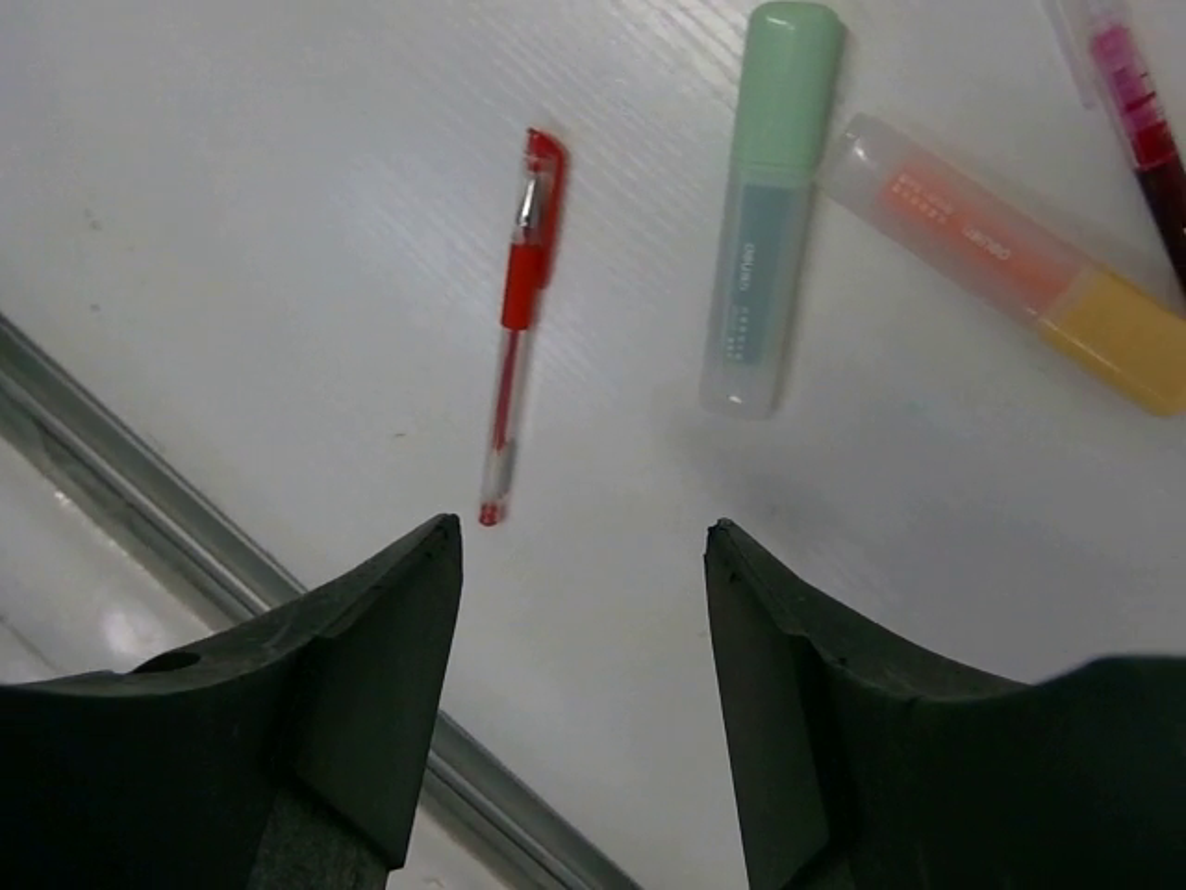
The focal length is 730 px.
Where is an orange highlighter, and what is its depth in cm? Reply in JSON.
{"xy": [1010, 260], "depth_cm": 19.5}
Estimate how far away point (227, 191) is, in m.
0.279
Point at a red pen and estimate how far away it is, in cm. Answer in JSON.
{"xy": [514, 325], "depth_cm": 25.5}
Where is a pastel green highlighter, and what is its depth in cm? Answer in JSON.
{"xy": [764, 206], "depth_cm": 21.5}
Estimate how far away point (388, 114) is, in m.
0.247
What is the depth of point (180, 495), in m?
0.355
